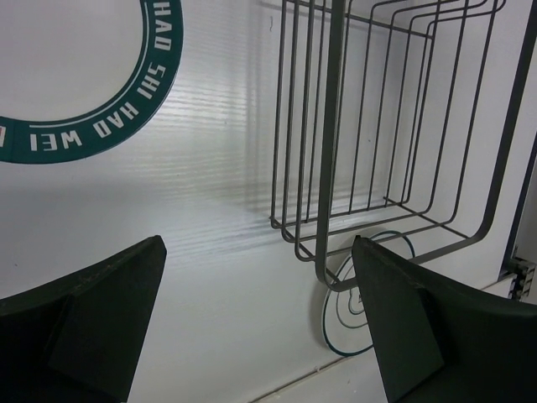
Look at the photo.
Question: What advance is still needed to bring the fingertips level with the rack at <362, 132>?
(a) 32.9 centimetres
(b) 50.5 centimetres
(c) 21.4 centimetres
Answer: c

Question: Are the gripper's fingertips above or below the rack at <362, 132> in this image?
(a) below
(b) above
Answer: a

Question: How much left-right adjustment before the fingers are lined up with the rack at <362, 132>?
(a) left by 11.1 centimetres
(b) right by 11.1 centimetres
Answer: b

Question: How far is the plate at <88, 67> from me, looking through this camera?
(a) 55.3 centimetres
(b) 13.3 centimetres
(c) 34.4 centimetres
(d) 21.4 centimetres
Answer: d

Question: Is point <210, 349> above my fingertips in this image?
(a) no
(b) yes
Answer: a

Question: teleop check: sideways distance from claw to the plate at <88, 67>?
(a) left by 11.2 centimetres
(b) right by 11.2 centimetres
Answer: a

